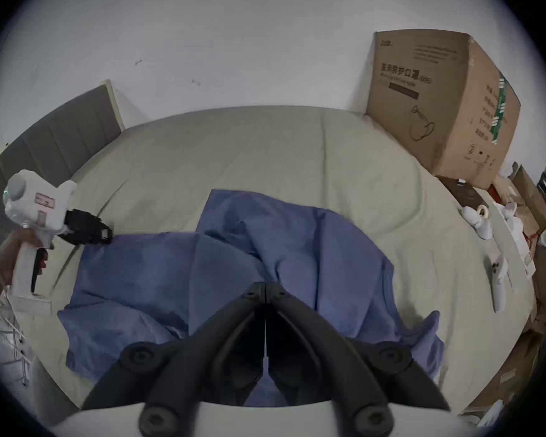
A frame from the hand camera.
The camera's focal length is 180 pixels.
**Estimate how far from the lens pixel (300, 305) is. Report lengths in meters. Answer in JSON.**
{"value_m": 0.080}

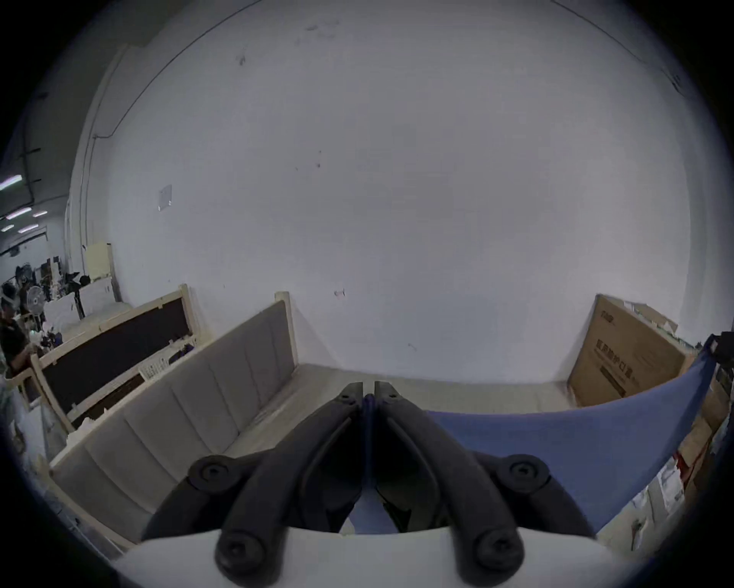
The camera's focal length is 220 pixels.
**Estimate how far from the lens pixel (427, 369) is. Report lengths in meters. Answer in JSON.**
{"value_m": 0.956}

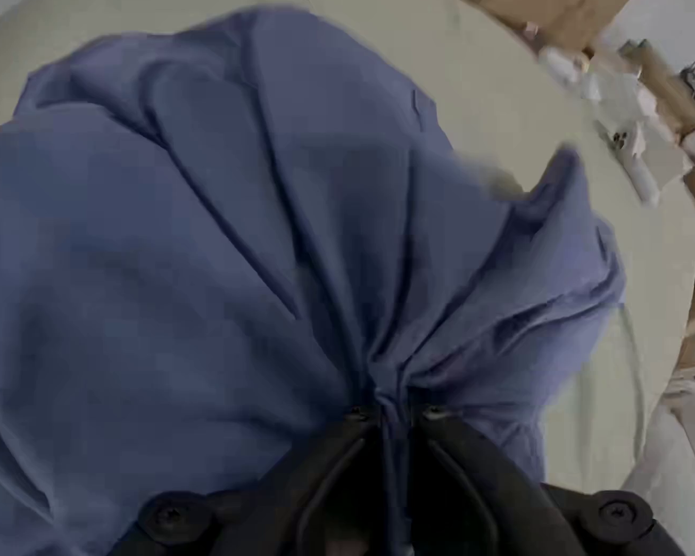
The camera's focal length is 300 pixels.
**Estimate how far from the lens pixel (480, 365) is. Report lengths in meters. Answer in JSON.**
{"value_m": 0.096}

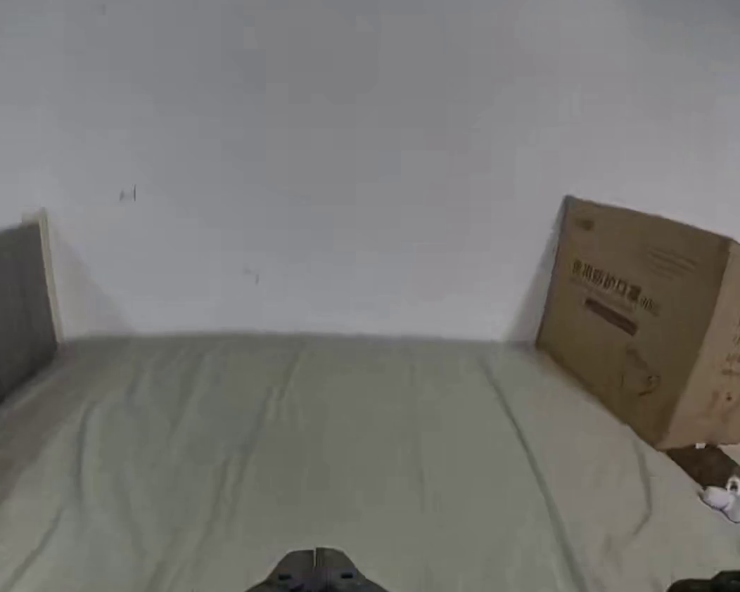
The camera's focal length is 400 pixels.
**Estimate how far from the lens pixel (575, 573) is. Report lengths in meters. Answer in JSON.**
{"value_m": 0.408}

